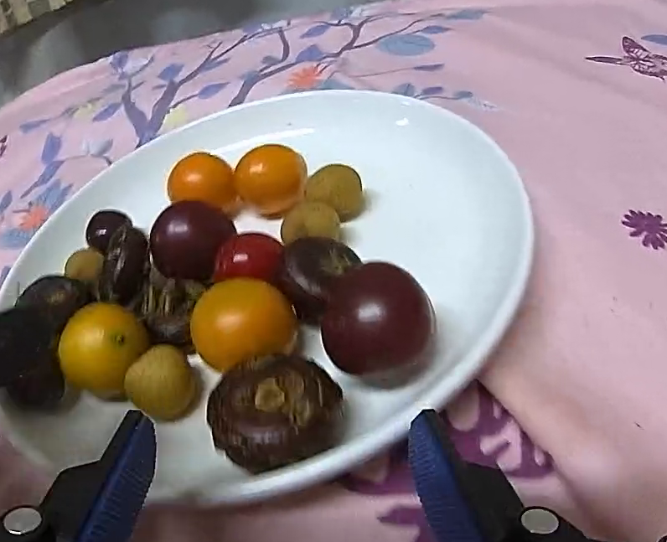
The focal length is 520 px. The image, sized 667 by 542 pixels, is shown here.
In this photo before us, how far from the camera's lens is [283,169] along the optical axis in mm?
251

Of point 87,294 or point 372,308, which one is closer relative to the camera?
point 372,308

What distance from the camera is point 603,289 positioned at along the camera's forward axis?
19.2 centimetres

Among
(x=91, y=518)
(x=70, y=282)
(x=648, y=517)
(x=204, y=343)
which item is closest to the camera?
(x=91, y=518)

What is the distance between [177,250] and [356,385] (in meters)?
0.097

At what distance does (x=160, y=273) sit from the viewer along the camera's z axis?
219mm

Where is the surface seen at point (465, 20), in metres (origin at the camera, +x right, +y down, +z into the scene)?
(0.120, -0.219, 0.407)

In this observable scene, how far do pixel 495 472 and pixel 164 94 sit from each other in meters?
0.411

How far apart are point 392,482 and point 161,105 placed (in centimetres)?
35.8

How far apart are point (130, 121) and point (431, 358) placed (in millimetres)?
344

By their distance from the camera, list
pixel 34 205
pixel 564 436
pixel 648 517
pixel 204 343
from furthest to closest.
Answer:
pixel 34 205
pixel 204 343
pixel 564 436
pixel 648 517

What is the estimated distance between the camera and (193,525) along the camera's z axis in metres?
0.151

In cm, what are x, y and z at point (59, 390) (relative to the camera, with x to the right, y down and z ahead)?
(-11.2, 4.9, 18.7)

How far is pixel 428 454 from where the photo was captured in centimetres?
10.7

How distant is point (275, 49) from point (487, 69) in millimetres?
199

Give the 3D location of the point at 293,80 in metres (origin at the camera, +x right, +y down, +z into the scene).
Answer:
(-0.028, -0.144, 0.371)

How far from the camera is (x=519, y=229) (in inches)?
7.23

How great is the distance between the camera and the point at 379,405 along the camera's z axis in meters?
0.168

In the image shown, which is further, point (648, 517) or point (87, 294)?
point (87, 294)

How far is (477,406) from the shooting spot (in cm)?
17.3

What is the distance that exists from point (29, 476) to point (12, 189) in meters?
0.314

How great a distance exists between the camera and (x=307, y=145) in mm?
297

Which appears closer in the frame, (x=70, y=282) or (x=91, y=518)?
(x=91, y=518)
